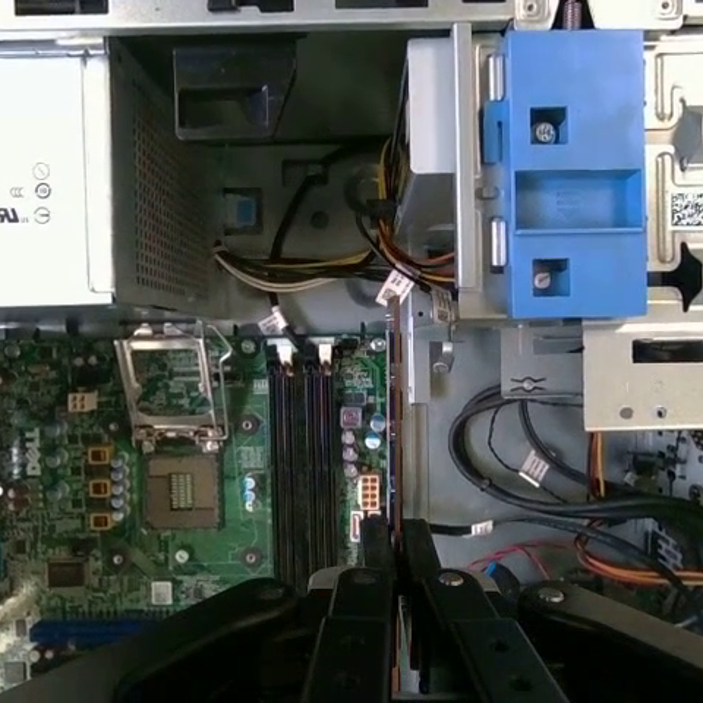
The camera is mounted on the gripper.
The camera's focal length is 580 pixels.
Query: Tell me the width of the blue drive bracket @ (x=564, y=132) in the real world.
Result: 1.6 inches
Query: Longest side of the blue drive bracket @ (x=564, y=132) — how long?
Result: 3.2 inches
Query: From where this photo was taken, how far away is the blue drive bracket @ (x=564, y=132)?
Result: 6.5 inches
